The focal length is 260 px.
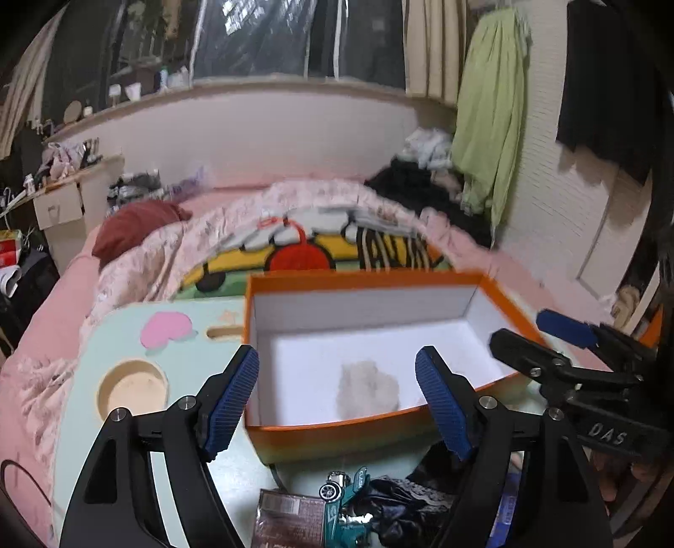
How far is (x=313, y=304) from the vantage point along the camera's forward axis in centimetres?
21.6

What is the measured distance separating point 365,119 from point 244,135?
0.624 meters

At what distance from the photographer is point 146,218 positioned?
671 millimetres

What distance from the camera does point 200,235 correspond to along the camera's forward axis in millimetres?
697

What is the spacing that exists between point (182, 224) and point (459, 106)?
4.291 ft

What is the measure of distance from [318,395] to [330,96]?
1.330m

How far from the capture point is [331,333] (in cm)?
23.6

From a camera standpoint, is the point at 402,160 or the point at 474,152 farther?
the point at 402,160

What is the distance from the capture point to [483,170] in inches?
36.17

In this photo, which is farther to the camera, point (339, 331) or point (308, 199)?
point (308, 199)

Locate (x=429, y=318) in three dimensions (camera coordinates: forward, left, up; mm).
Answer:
(256, -97, -37)

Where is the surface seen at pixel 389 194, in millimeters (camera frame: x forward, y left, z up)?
(1135, -252, 411)

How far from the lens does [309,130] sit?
3.739 ft

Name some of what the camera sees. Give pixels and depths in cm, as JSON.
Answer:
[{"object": "cartoon-print blanket", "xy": [311, 249], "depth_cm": 30.7}, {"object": "pale green tabletop", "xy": [185, 314], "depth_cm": 23.6}]

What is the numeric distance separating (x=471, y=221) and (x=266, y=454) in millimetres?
1181

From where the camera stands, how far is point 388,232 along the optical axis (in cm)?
34.6

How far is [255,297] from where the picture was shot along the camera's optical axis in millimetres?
201

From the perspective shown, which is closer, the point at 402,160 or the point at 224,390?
the point at 224,390
